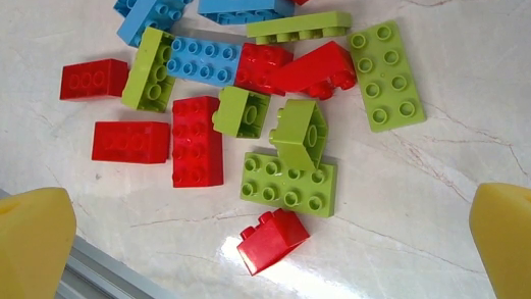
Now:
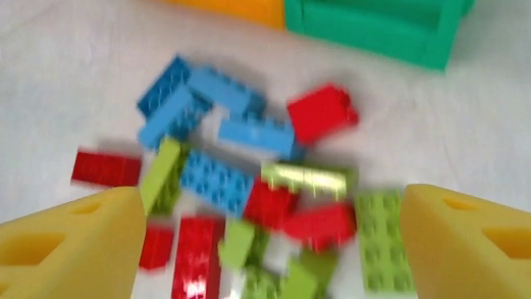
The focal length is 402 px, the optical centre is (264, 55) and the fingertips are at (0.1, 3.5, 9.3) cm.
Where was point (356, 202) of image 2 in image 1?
[350, 42]
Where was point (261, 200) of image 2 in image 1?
[251, 62]
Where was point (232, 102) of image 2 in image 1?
out of view
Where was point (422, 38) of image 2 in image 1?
out of view
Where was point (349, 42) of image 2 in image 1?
out of view
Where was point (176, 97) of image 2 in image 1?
out of view
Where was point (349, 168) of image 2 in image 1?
[339, 10]
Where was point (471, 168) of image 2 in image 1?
out of view
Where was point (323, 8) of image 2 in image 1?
out of view
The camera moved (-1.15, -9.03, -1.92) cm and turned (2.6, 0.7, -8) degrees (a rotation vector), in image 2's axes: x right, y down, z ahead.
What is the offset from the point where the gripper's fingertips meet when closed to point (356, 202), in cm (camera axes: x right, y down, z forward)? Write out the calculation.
Match in image 1: (350, 42)
Lens distortion: small
With the camera's turn undone = (350, 42) rotated by (-2.6, -0.7, 8) degrees = (345, 72)
Disparity in y = 72 - 202 = -130 px
Pixels from centre = 72 - 55 = 17 px
Depth = (focal length * move down - pixels from centre * move ahead) / disparity = (402 * (-9.03) - 17 * (-1.92)) / (-130) = (-3630.06 - (-32.64)) / (-130) = -3597.42 / (-130) = 27.7 cm
Right of the camera = (x - centre x) * depth / focal length = (356 - 264) * 27.7 / 402 = 6.3 cm
Down from the camera = (y - centre y) * depth / focal length = (202 - 55) * 27.7 / 402 = 10.1 cm
From the fingertips = (right, down, depth) - fingertips = (6.3, 10.1, 27.7) - (0.1, 3.5, 9.3) = (6.2, 6.6, 18.4) cm
Would closing now pinch that exact spot? no
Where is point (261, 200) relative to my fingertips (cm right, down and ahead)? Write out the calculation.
Match in image 1: (251, 62)
Lens distortion: small
With the camera's turn undone = (251, 62) rotated by (-2.6, -0.7, 8) degrees = (244, 78)
Disparity in y = 78 - 200 = -122 px
Pixels from centre = 78 - 55 = 23 px
Depth = (focal length * move down - pixels from centre * move ahead) / disparity = (402 * (-9.03) - 23 * (-1.92)) / (-122) = (-3630.06 - (-44.16)) / (-122) = -3585.9 / (-122) = 29.4 cm
Right of the camera = (x - centre x) * depth / focal length = (261 - 264) * 29.4 / 402 = -0.2 cm
Down from the camera = (y - centre y) * depth / focal length = (200 - 55) * 29.4 / 402 = 10.6 cm
From the fingertips = (right, down, depth) - fingertips = (-0.2, 10.6, 29.4) - (0.1, 3.5, 9.3) = (-0.3, 7.1, 20.1) cm
Would closing now pinch that exact spot? no
